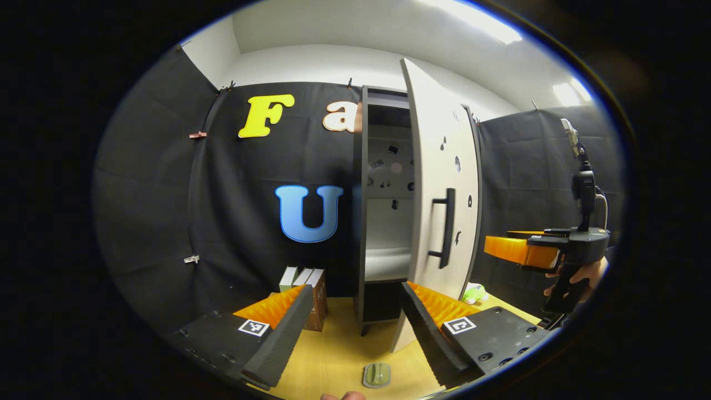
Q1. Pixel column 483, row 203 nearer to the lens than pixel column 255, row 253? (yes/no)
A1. no

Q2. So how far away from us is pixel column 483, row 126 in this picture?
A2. around 37.0 inches

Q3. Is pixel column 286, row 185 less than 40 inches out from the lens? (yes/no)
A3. yes

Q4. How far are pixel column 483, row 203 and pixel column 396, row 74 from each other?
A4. around 46.9 inches

